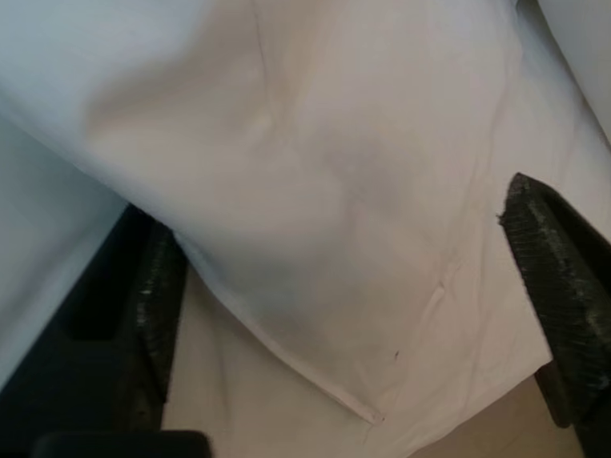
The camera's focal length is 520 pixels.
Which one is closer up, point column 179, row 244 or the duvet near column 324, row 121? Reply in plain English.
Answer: When point column 179, row 244 and the duvet near column 324, row 121 are compared by distance to the camera, the closer is point column 179, row 244.
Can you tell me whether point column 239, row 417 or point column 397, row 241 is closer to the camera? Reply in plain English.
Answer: Of point column 239, row 417 and point column 397, row 241, nearest the camera position is point column 239, row 417.
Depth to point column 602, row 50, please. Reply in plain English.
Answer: The distance from the camera to point column 602, row 50 is 185 millimeters.
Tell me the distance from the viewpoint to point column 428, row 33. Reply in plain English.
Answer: Point column 428, row 33 appears at a camera distance of 172 millimeters.
